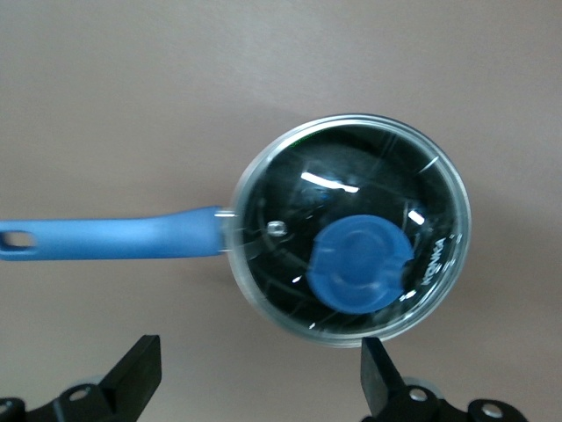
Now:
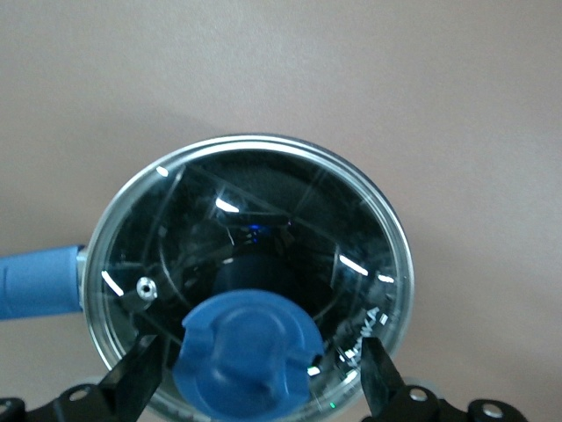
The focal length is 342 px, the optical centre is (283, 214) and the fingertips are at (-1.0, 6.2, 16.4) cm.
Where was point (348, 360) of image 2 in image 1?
[422, 282]
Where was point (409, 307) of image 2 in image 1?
[467, 239]
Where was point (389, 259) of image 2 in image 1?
[450, 207]
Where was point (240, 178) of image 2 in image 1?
[332, 151]
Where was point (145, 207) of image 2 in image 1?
[274, 171]
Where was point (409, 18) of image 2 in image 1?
[455, 14]
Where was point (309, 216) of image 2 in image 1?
[382, 180]
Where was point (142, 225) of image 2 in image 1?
[273, 183]
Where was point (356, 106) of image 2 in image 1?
[412, 90]
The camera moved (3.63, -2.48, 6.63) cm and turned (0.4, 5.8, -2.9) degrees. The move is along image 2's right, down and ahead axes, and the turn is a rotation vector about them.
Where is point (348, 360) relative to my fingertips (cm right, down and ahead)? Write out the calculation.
In image 1: (422, 282)
Lens distortion: small
With the camera's turn undone = (422, 282) rotated by (-0.4, -5.8, 2.9) degrees = (380, 288)
Shift in y = 288 - 360 = -72 px
Pixels from centre = 288 - 214 = 74 px
Depth = (focal length × move down - pixels from centre × move ahead) / shift = (342 × (-2.48) - 74 × 6.63) / (-72) = (-848.16 - 490.62) / (-72) = -1338.78 / (-72) = 18.6 cm
Right of the camera = (x - centre x) × depth / focal length = (348 - 283) × 18.6 / 342 = 3.5 cm
Down from the camera = (y - centre y) × depth / focal length = (360 - 214) × 18.6 / 342 = 7.9 cm
Offset = (right, down, depth) - fingertips = (3.5, 7.9, 18.6) - (-1.0, 6.2, 16.4) = (4.5, 1.7, 2.2) cm
Between the fingers? no
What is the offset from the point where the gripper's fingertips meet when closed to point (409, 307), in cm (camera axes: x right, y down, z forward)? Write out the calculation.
In image 1: (467, 239)
Lens distortion: small
With the camera's turn undone = (467, 239) rotated by (-0.4, -5.8, 2.9) degrees = (423, 248)
Shift in y = 248 - 307 = -59 px
Pixels from centre = 248 - 214 = 34 px
Depth = (focal length × move down - pixels from centre × move ahead) / shift = (342 × (-2.48) - 34 × 6.63) / (-59) = (-848.16 - 225.42) / (-59) = -1073.58 / (-59) = 18.2 cm
Right of the camera = (x - centre x) × depth / focal length = (409 - 283) × 18.2 / 342 = 6.7 cm
Down from the camera = (y - centre y) × depth / focal length = (307 - 214) × 18.2 / 342 = 4.9 cm
Offset = (right, down, depth) - fingertips = (6.7, 4.9, 18.2) - (-1.0, 6.2, 16.4) = (7.7, -1.3, 1.8) cm
Between the fingers? no
